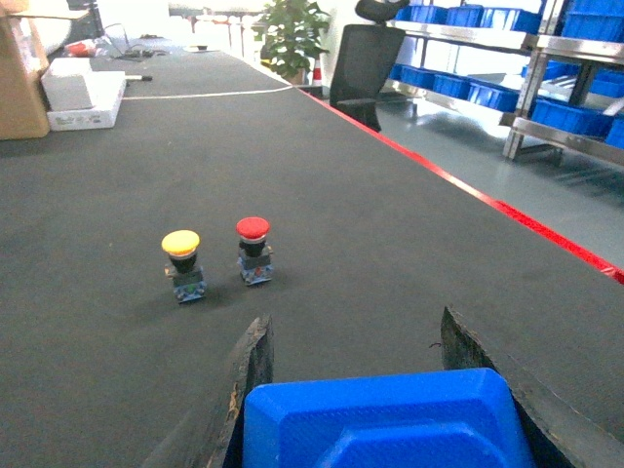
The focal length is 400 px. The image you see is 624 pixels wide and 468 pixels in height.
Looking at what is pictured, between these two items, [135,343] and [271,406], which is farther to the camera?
[135,343]

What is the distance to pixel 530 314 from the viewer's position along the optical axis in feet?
1.53

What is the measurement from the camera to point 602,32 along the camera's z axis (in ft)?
7.71

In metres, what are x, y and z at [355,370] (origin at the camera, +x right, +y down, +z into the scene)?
(0.034, 0.124, 0.388)

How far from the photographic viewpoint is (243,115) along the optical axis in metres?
1.13

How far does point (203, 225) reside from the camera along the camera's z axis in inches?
24.09

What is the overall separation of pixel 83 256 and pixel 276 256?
26.0cm

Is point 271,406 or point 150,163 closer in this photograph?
point 271,406

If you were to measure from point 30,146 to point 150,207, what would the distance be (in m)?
0.45

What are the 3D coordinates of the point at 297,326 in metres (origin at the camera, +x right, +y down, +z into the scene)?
(-0.025, 0.090, 0.434)

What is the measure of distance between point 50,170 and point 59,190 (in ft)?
0.37

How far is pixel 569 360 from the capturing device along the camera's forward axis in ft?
1.34

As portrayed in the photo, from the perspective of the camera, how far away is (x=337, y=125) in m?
1.09

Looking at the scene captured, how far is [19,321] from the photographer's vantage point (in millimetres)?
427

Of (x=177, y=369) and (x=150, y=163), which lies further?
(x=150, y=163)

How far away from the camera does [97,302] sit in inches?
17.88

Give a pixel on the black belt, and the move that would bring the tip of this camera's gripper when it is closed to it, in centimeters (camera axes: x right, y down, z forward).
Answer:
(390, 224), offset (10.5, -5.4, 54.0)

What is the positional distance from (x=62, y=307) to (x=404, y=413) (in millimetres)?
494
